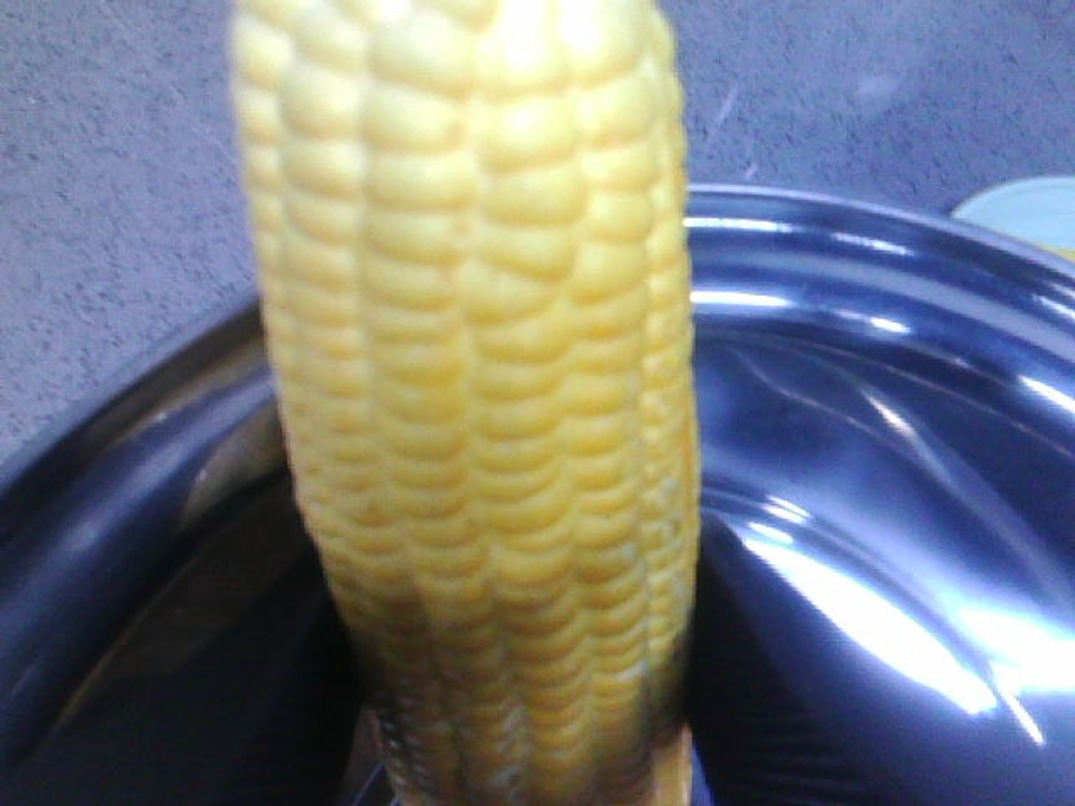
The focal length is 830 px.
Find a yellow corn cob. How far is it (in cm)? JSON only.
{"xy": [464, 163], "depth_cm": 6.7}
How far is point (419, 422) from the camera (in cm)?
7.6
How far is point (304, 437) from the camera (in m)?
0.08
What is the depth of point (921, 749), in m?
0.07
